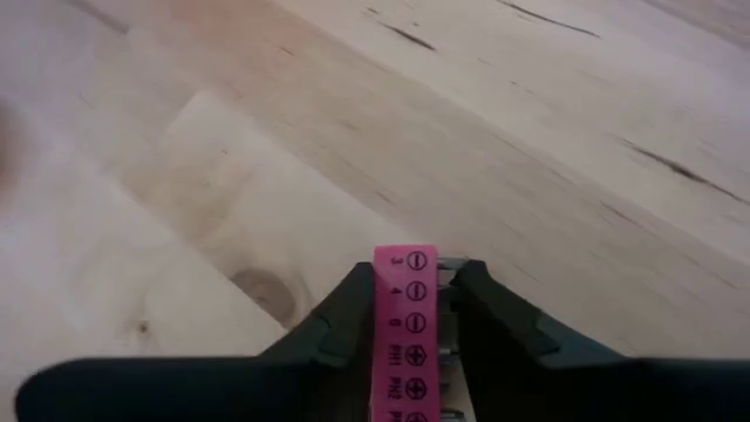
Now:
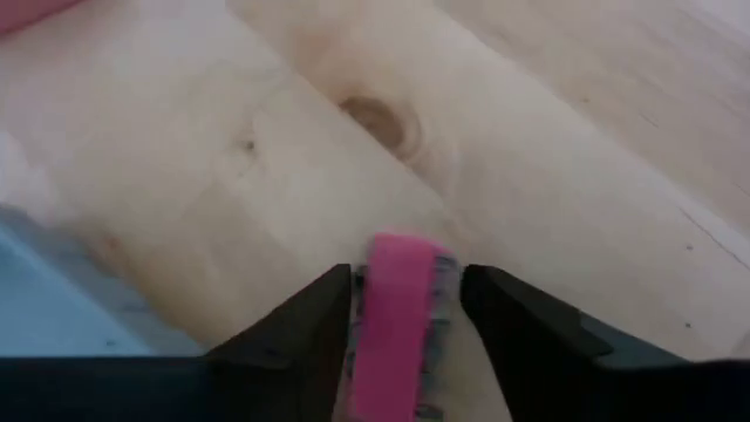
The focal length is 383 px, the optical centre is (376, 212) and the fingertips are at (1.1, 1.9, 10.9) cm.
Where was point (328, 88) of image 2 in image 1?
[218, 259]
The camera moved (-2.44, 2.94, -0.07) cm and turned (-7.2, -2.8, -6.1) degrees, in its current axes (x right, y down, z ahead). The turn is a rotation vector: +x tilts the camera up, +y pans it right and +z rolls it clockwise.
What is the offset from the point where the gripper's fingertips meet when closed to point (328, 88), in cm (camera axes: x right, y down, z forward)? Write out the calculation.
Same point in image 1: (218, 259)
Lens distortion: small
Corrected for the turn = (218, 259) rotated by (7.2, 2.8, 6.1) degrees = (239, 195)
Disparity in y = 195 - 88 = 107 px
Pixels from centre = 195 - 212 = -17 px
Depth = (focal length · move down - pixels from centre · move ahead) / disparity = (383 · 2.94 - (-17) · (-0.07)) / 107 = (1126.02 - 1.19) / 107 = 1124.83 / 107 = 10.5 cm
Right of the camera = (x - centre x) · depth / focal length = (328 - 376) · 10.5 / 383 = -1.3 cm
Down from the camera = (y - centre y) · depth / focal length = (88 - 212) · 10.5 / 383 = -3.4 cm
Offset = (right, down, depth) - fingertips = (-1.3, -3.4, 10.5) - (1.1, 1.9, 10.9) = (-2.4, -5.3, -0.4) cm
Would the fingertips close on that exact spot? no
